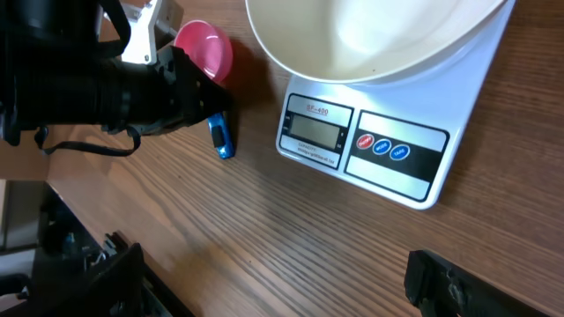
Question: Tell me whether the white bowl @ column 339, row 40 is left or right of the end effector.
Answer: Right, no doubt.

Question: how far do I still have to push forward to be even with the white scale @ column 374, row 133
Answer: 144mm forward.

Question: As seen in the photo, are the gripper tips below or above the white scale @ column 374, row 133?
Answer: In the photo, the gripper tips are below the white scale @ column 374, row 133.

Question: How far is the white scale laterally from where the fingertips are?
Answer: About 76mm to the right.

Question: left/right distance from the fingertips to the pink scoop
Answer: 93mm to the left.

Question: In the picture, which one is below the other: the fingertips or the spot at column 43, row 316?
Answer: The spot at column 43, row 316 appears below the fingertips in the picture.

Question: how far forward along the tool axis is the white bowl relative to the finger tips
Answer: About 178mm, forward only.

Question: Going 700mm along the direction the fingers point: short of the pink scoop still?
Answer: no

